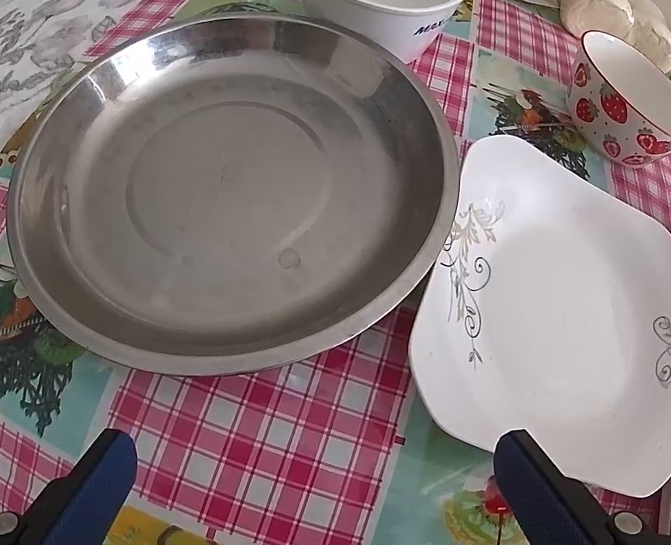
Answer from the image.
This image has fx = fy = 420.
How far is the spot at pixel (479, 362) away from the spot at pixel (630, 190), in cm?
20.9 centimetres
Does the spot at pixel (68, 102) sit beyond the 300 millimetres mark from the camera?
no
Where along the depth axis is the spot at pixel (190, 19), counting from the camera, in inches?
9.2 inches
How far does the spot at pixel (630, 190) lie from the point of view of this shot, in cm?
26.3 centimetres
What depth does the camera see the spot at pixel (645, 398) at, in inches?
7.1 inches
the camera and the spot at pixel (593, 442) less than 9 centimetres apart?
no
